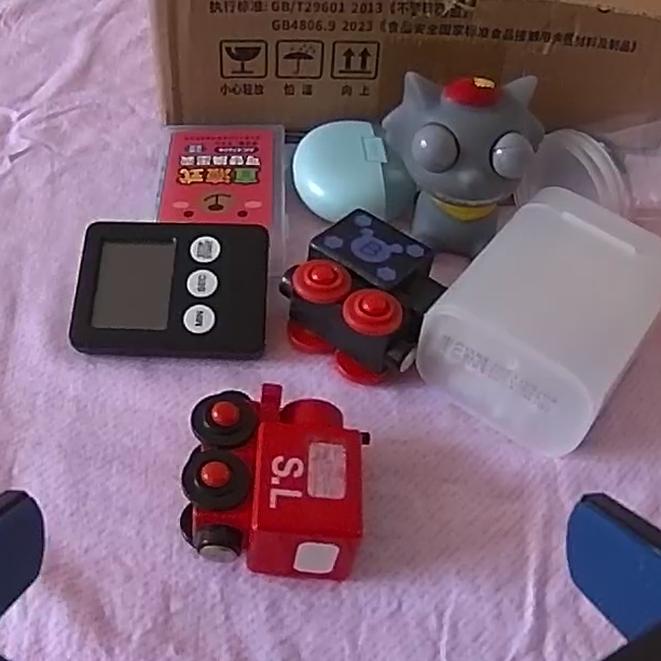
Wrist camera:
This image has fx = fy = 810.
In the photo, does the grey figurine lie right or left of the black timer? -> Right
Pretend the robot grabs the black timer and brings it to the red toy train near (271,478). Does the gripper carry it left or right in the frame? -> Right
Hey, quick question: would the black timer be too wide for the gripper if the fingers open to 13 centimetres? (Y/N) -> N
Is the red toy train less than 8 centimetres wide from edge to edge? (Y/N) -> Y
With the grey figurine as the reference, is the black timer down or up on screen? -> Down
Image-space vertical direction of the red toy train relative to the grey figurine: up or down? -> Down
